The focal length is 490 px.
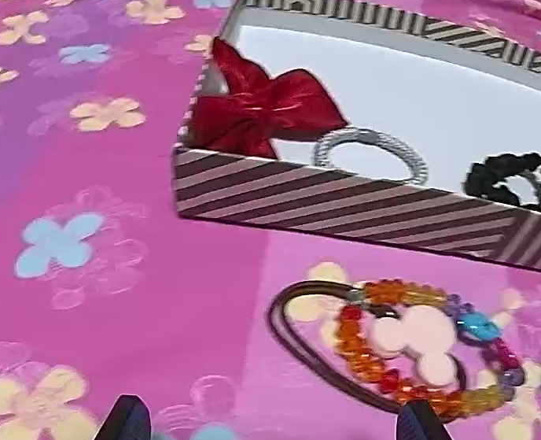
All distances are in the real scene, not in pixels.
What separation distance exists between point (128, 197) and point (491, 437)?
18.5 cm

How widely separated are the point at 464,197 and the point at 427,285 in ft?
0.130

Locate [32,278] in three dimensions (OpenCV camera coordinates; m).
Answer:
(-0.097, 0.021, 0.181)

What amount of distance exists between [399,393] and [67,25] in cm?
35.7

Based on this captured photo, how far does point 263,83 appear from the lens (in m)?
0.257

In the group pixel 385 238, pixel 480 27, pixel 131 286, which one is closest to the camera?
pixel 131 286

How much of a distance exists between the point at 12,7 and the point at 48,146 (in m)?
0.267

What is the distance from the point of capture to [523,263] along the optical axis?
8.40 inches

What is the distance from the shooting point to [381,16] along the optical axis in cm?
35.3

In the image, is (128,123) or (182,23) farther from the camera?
(182,23)

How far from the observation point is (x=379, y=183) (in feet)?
0.615

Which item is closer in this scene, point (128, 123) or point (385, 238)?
point (385, 238)

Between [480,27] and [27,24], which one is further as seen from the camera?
[480,27]

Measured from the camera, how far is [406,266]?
0.209m

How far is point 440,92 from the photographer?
328 mm

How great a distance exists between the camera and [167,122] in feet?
0.870

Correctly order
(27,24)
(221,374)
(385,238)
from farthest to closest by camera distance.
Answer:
(27,24) > (385,238) > (221,374)

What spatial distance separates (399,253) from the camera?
0.213 meters

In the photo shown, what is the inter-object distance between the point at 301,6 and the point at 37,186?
24.3cm

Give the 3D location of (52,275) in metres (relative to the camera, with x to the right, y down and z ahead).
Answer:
(-0.089, 0.021, 0.183)

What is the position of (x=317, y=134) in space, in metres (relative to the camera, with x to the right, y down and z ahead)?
(0.025, -0.047, 0.260)

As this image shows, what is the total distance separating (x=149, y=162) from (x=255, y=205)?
69 mm

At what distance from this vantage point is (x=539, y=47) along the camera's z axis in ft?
1.594
